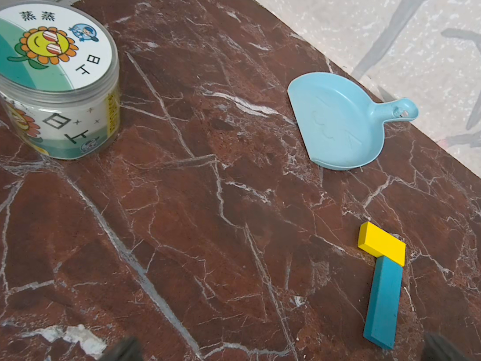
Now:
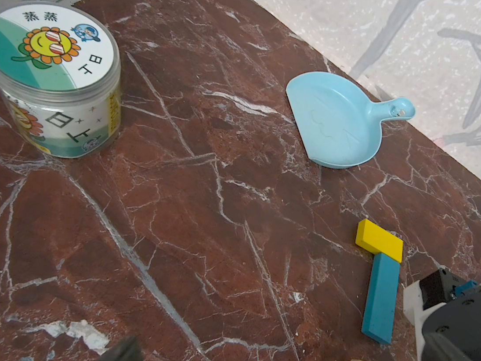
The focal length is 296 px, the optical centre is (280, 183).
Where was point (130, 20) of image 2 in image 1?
[130, 19]
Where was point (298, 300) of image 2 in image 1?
[299, 304]
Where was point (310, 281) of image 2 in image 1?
[311, 284]
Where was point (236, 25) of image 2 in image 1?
[238, 25]
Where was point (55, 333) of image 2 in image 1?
[51, 338]
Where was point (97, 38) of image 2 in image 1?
[95, 37]
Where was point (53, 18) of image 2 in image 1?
[51, 17]
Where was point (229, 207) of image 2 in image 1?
[229, 210]
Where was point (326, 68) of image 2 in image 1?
[328, 68]
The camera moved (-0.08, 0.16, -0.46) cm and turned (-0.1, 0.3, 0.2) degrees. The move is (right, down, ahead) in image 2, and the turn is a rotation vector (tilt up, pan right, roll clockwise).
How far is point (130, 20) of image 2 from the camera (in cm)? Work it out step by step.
Match in image 1: (130, 19)
Lens distortion: small, but non-square pixels can throw off triangulation
Estimated depth ≈ 36.1 cm
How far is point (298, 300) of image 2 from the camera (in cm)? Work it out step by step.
Match in image 1: (299, 304)
Lens distortion: small, but non-square pixels can throw off triangulation
Estimated depth ≈ 30.7 cm
